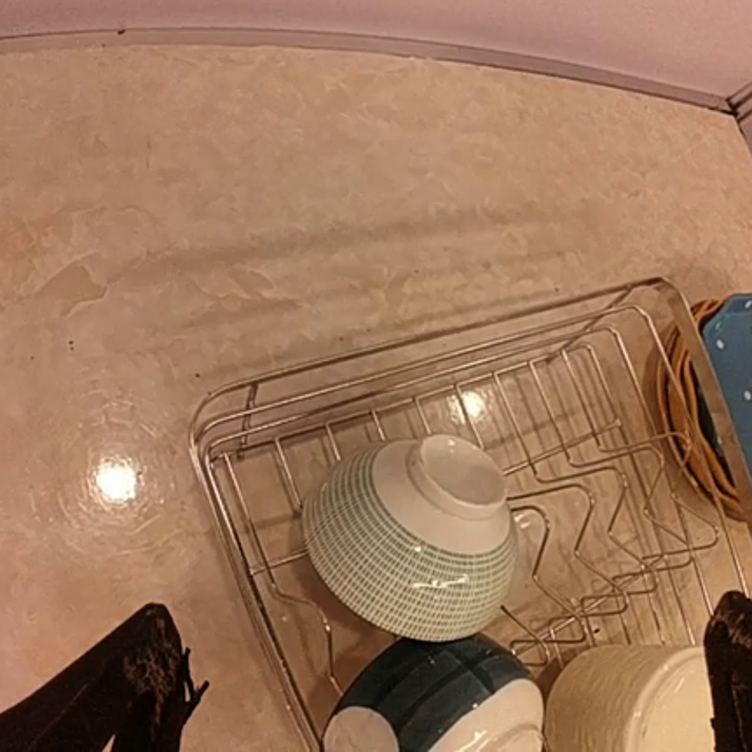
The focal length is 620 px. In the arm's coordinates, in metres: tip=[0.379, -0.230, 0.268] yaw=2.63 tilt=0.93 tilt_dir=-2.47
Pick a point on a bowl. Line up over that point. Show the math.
Bowl: pixel (407, 524)
Spot straight below the gripper: (230, 586)
Gap right in the picture ≈ 0.058 m
Gap up in the picture ≈ 0.031 m
Picture right, in the arm's axes = (cos(yaw), sin(yaw)) = (cos(2.63), sin(2.63)) = (-0.872, 0.490)
Picture up, in the arm's axes = (-sin(yaw), cos(yaw)) = (-0.490, -0.872)
Move = gap right × picture right + gap up × picture up = 0.058 × (-0.872, 0.490) + 0.031 × (-0.490, -0.872) = (-0.066, 0.001) m
Target = tip + move = (0.379, -0.230) + (-0.066, 0.001) = (0.313, -0.229) m
Distance to move = √((-0.066)² + 0.001²) = 0.066 m
Lined up already (within 0.02 m)? 0.066 ≥ 0.02, so no
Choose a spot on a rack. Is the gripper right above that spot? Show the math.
Rack: pixel (597, 464)
Spot straight below the gripper: (230, 586)
Gap right in the picture ≈ 0.260 m
Gap up in the picture ≈ 0.083 m
Picture right, in the arm's axes = (cos(yaw), sin(yaw)) = (cos(2.63), sin(2.63)) = (-0.872, 0.490)
Picture up, in the arm's axes = (-sin(yaw), cos(yaw)) = (-0.490, -0.872)
Move = gap right × picture right + gap up × picture up = 0.260 × (-0.872, 0.490) + 0.083 × (-0.490, -0.872) = (-0.267, 0.055) m
Target = tip + move = (0.379, -0.230) + (-0.267, 0.055) = (0.112, -0.175) m
Distance to move = √((-0.267)² + 0.055²) = 0.273 m
Lined up (within 0.02 m)? 0.273 ≥ 0.02, so no
